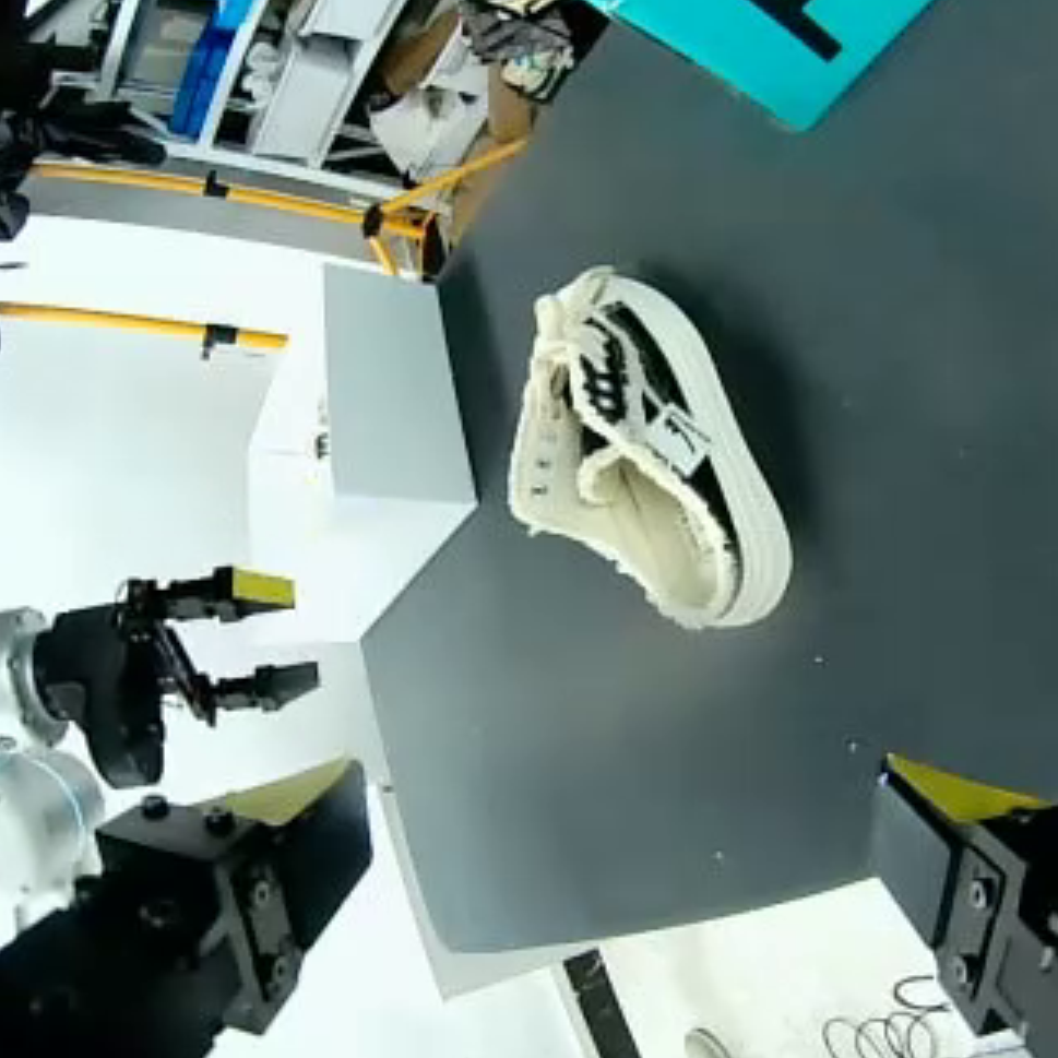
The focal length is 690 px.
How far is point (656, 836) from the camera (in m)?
0.436
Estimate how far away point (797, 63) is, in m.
0.312
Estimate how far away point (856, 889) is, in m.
1.103
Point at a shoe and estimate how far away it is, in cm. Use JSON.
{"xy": [640, 453], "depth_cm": 34.1}
